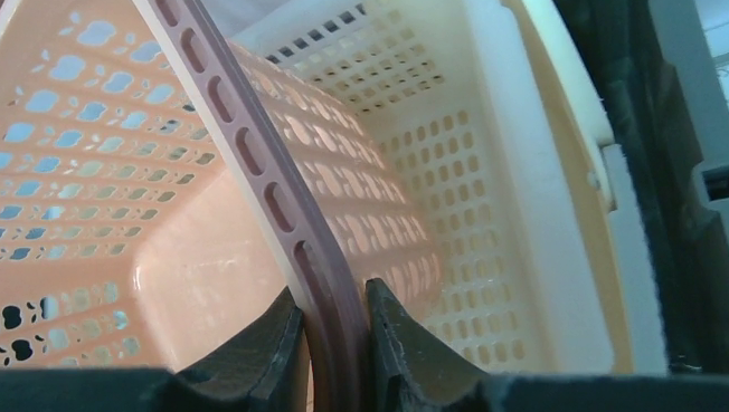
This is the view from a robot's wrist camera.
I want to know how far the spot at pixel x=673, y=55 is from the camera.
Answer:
21 cm
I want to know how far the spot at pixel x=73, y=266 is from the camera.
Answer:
33 cm
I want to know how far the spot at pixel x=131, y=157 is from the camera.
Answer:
28 cm
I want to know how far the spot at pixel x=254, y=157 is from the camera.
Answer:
12 cm
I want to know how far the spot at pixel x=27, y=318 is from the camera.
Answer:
30 cm
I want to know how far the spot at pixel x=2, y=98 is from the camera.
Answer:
19 cm
